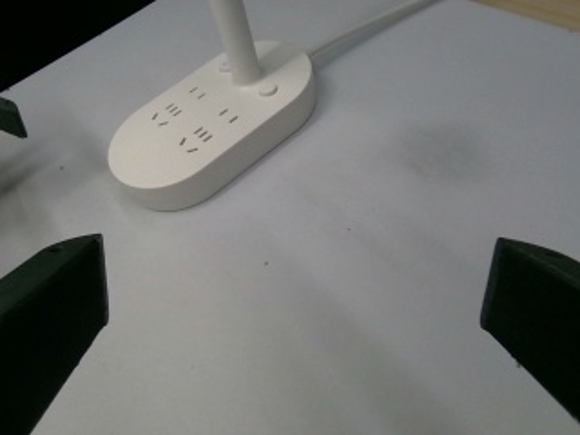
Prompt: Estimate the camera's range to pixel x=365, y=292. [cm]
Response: It's roughly 23.1 cm from the lens.

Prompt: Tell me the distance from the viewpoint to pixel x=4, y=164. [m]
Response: Estimated at 0.358 m.

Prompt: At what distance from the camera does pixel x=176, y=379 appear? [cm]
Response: Approximately 21.9 cm.

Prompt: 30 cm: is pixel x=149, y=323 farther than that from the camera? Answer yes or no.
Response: no

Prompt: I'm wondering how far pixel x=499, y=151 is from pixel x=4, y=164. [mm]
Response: I get 424 mm.

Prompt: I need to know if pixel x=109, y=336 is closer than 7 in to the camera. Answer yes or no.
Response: no

